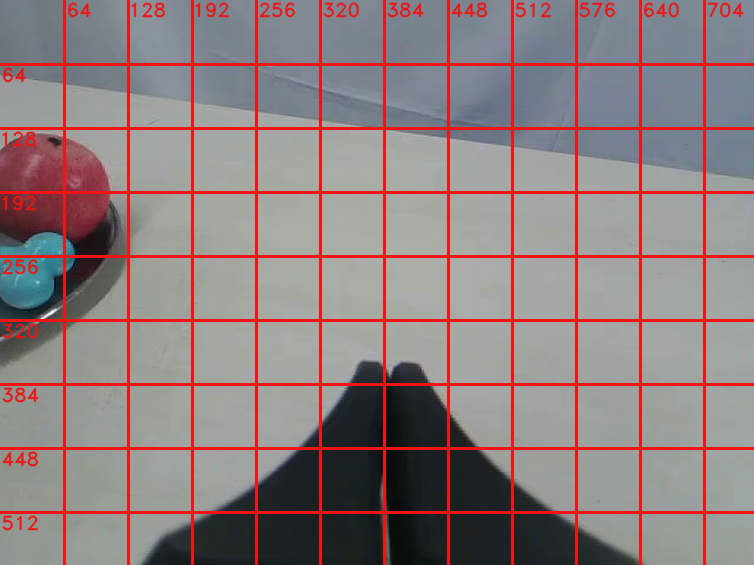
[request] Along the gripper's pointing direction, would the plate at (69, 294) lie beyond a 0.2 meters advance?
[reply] Yep
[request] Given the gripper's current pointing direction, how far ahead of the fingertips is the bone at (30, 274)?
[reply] 0.234 meters
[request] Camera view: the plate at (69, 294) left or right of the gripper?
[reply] Left
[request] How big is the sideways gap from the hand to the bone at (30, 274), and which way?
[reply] Left: 0.210 meters
